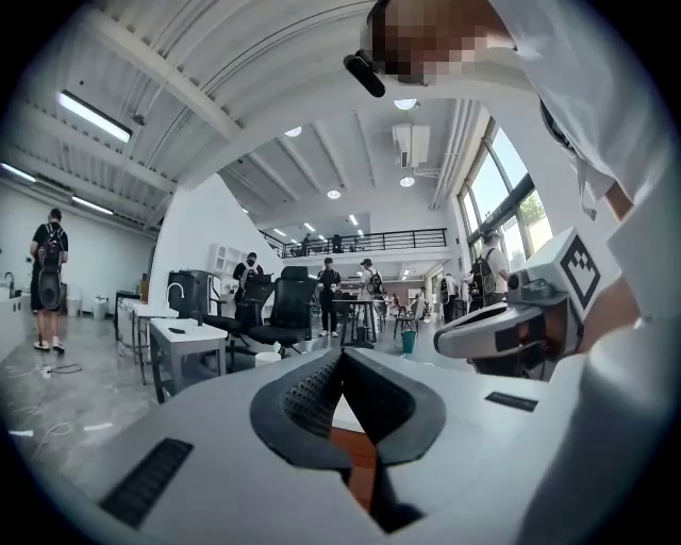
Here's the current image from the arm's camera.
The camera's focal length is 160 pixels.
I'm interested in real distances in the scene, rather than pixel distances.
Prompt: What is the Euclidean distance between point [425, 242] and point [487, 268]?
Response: 553 centimeters

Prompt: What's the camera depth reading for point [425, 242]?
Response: 640 centimeters

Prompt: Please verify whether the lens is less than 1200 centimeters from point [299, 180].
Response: yep

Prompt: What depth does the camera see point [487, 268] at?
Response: 139 centimeters

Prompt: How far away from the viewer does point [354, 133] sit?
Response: 463 centimeters

